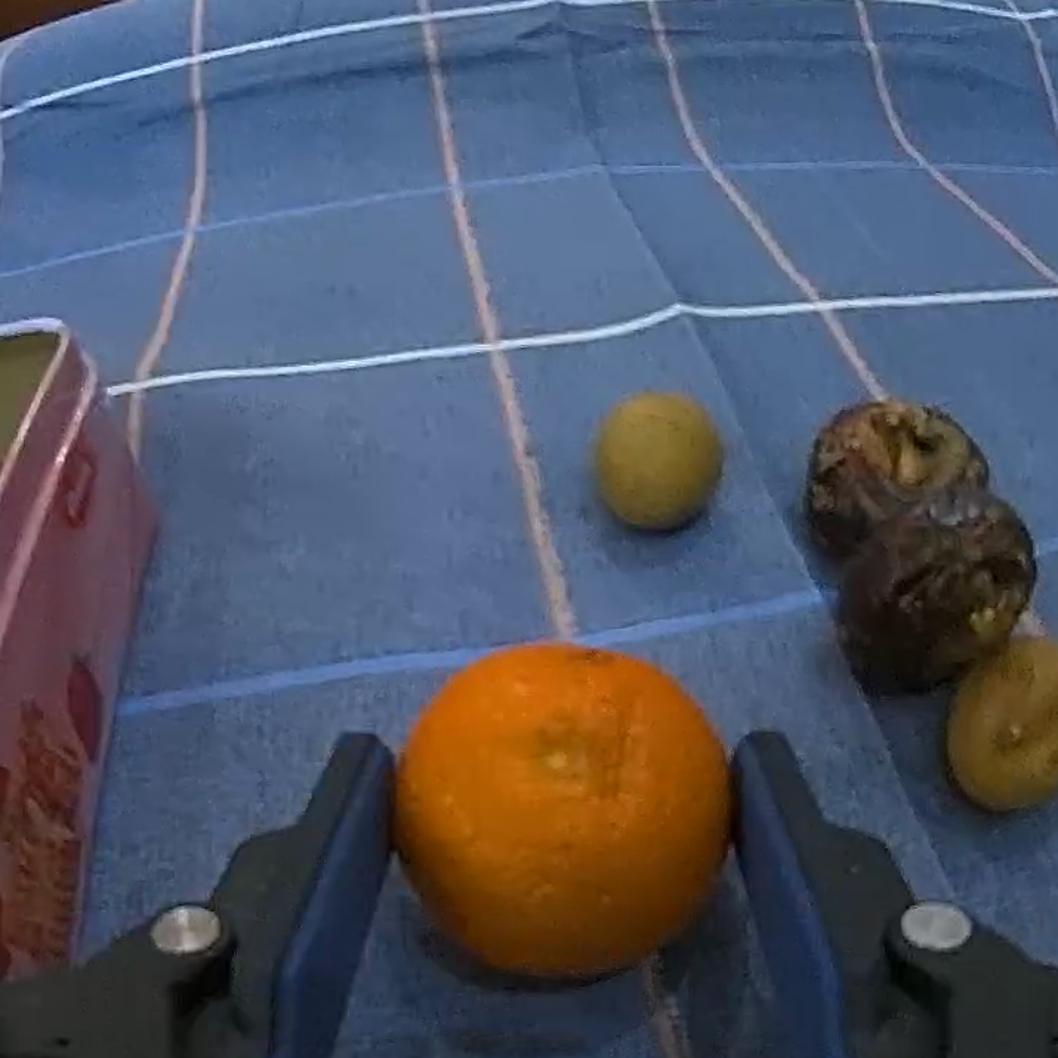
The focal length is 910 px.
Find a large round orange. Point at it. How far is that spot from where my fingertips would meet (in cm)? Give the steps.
Where the fingertips would meet: at (557, 761), depth: about 13.1 cm
Large round orange: at (565, 807), depth: about 10.1 cm
Forward = object depth - fingertip depth = 10.1 - 13.1 = -3.0 cm
Right of the fingertips: about 0.1 cm
Down from the fingertips: about -0.2 cm
Distance = sqrt(forward^2 + right^2 + down^2) = sqrt((-3.0)^2 + 0.1^2 + (-0.2)^2) = 3.0 cm
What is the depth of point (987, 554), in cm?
13.0
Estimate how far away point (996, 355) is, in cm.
22.1
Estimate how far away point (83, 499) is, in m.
0.15
